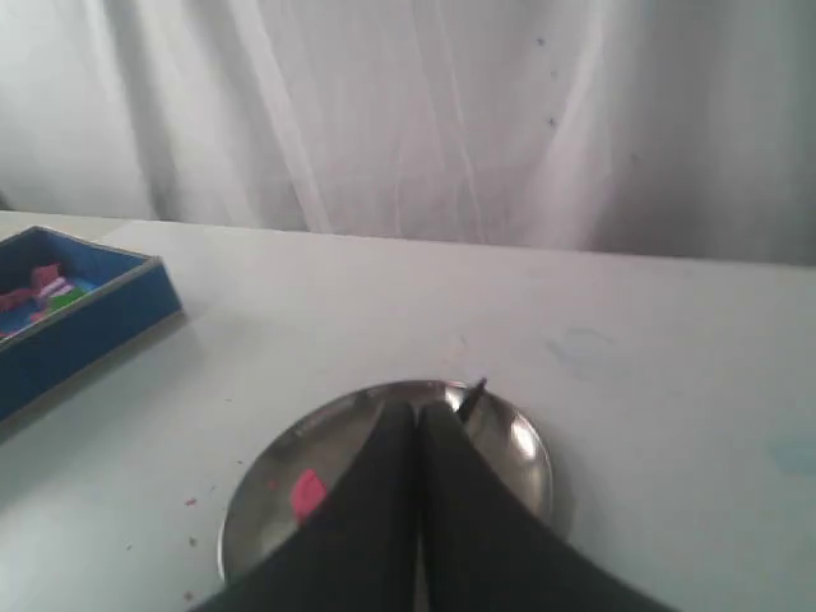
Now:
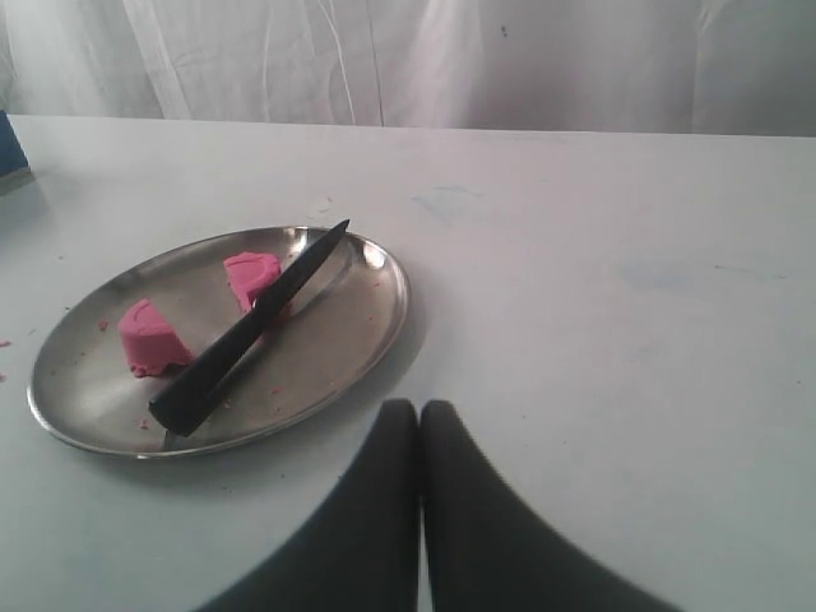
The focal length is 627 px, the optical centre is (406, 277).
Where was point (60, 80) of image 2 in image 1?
[216, 184]
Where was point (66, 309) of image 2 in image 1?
[241, 462]
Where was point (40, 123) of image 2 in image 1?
[200, 228]
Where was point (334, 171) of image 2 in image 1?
[466, 300]
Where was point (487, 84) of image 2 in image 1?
[617, 204]
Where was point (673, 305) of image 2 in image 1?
out of view
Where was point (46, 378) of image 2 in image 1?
[232, 552]
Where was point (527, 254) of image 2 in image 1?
[668, 428]
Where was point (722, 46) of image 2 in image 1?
out of view
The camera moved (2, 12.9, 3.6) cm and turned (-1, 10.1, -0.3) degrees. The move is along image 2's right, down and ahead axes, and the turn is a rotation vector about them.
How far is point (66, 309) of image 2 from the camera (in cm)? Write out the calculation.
Same point in image 1: (241, 462)
Lens distortion: small
Corrected for the turn = (241, 462) rotated by (1, -10.1, 0.3) degrees = (116, 461)
Disparity in y = 461 − 309 = 152 px
Pixels from centre = 461 − 277 = 184 px
Depth = (focal length × move down − pixels from centre × move ahead) / disparity = (627 × 12.9 − 184 × 3.6) / 152 = (8088.3 − 662.4) / 152 = 7425.9 / 152 = 48.9 cm
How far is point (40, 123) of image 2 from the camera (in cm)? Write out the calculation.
Same point in image 1: (200, 228)
Lens distortion: small
Corrected for the turn = (200, 228) rotated by (1, -10.1, 0.3) degrees = (68, 211)
Disparity in y = 211 − 123 = 88 px
Pixels from centre = 211 − 277 = -66 px
Depth = (focal length × move down − pixels from centre × move ahead) / disparity = (627 × 12.9 − (-66) × 3.6) / 88 = (8088.3 − (-237.6)) / 88 = 8325.9 / 88 = 94.6 cm
